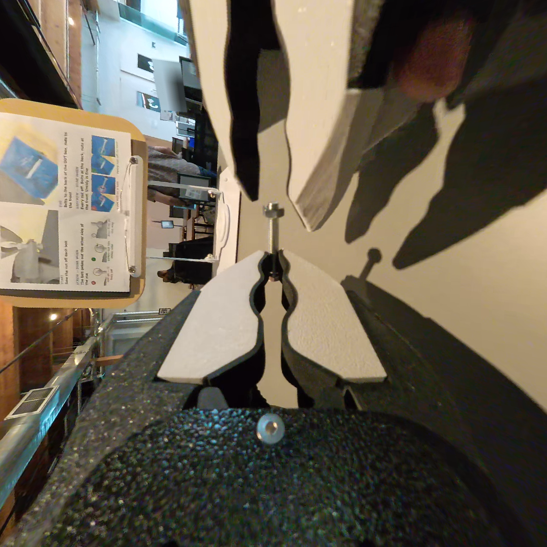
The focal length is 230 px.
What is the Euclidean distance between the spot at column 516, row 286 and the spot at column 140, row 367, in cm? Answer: It comes to 13 cm.
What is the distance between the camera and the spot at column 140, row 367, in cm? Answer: 7 cm.
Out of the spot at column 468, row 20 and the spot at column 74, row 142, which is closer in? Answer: The spot at column 468, row 20 is the nearer one.
